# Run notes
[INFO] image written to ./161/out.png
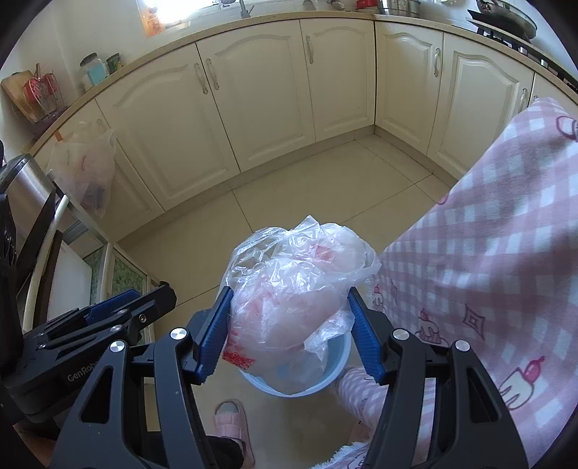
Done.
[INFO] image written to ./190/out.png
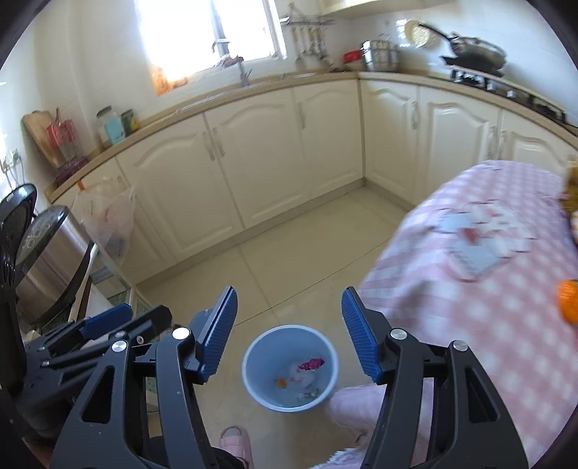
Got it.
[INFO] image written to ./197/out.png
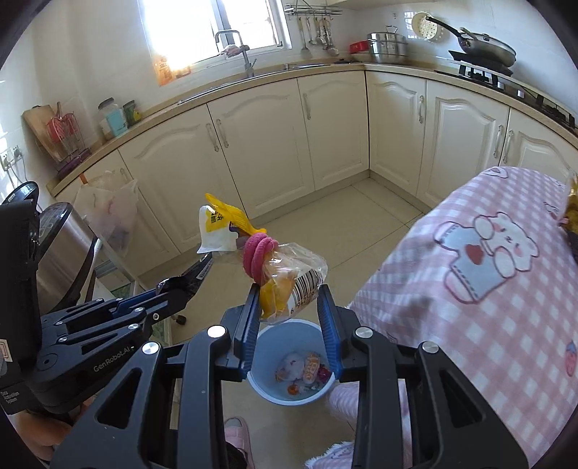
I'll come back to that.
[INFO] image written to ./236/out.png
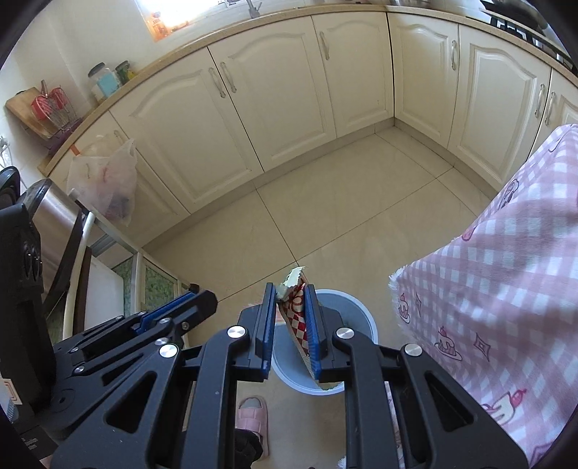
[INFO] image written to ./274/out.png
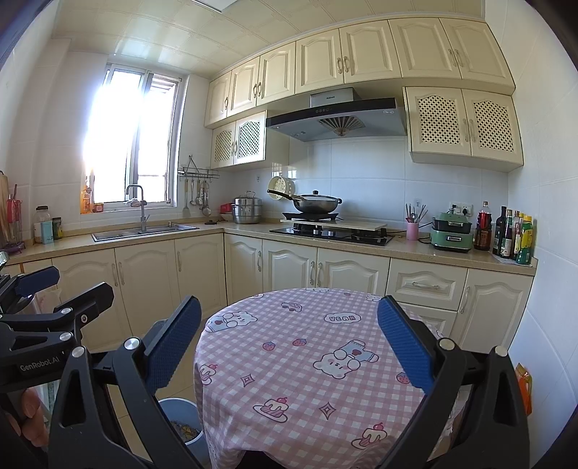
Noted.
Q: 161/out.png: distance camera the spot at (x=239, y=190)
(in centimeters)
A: 111.0
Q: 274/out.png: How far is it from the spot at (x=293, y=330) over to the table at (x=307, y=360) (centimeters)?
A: 11.8
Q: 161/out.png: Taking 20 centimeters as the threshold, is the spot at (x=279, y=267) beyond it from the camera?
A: No
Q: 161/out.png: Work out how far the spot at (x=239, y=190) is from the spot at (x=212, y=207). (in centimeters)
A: 16.2
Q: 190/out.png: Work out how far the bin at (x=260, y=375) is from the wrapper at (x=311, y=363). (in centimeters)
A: 18.1
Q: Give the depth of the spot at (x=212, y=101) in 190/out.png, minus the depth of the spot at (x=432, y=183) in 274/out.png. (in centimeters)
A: -51.3
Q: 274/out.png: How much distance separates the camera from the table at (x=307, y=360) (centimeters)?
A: 38.2
